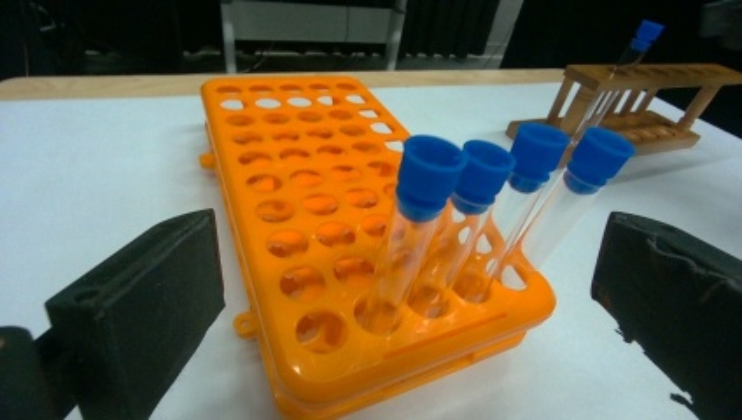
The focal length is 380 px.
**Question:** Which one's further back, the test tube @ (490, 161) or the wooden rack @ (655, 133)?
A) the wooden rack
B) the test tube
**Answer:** A

